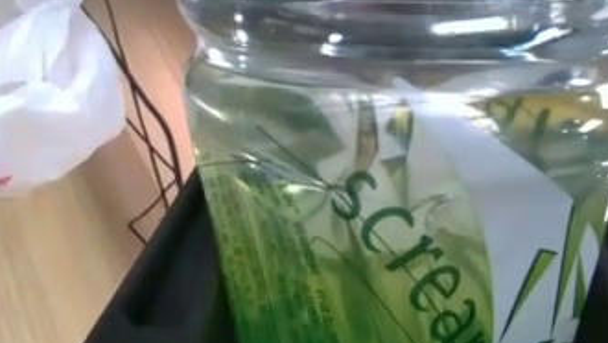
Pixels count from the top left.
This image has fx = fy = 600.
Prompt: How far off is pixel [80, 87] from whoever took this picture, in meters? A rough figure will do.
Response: 0.33 m

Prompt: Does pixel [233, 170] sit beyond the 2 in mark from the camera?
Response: yes

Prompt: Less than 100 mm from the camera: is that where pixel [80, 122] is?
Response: no

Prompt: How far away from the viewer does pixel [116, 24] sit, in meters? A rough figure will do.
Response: 0.75 m

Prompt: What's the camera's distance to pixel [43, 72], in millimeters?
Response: 342 mm

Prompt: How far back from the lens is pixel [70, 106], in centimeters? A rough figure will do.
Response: 29 cm

